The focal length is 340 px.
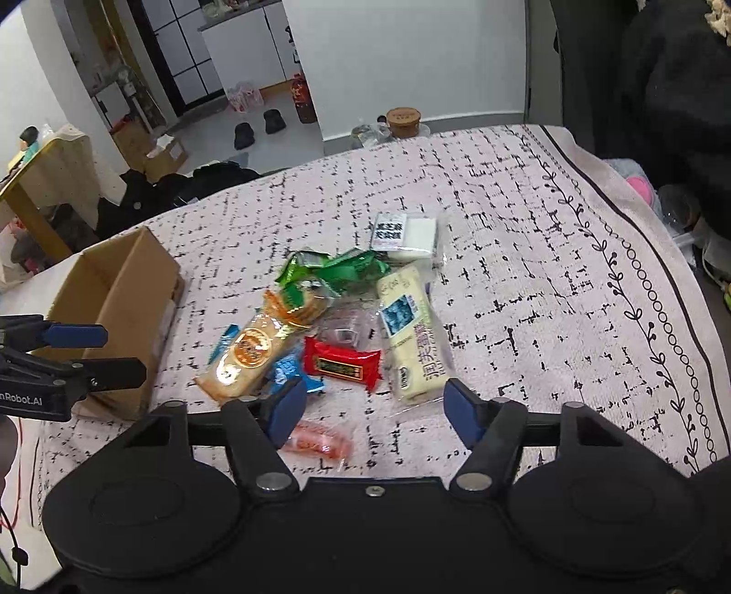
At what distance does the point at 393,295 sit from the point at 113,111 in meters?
2.999

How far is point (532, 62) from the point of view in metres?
1.044

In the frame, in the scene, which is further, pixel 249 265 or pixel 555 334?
pixel 249 265

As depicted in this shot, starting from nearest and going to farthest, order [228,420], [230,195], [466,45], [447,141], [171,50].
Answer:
[228,420]
[447,141]
[230,195]
[466,45]
[171,50]

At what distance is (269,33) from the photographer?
1.751 meters

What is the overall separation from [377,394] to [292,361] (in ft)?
0.239

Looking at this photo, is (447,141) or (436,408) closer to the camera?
(436,408)

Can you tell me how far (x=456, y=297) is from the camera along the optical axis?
301 millimetres

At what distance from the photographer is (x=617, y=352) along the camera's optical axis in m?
0.228

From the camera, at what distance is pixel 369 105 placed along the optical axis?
4.131 ft

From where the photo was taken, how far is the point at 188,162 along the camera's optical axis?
1.763 m

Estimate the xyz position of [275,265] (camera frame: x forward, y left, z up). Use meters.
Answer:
(0.376, 0.114, 0.041)

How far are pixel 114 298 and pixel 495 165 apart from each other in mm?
464

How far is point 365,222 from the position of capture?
38.2 cm

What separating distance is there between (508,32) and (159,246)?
1443 mm

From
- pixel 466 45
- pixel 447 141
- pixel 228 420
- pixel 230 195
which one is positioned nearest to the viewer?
pixel 228 420

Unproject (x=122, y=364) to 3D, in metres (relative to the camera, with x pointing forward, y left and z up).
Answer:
(0.159, 0.150, -0.037)

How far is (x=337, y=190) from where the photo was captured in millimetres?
432

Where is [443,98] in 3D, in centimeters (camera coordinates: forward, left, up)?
(124.6, -29.0, 85.9)

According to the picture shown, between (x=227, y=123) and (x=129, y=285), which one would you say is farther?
(x=227, y=123)

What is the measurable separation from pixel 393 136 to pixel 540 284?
3.791 ft

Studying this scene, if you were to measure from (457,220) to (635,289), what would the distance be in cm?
19.5

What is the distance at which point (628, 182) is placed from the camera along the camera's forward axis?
281 mm
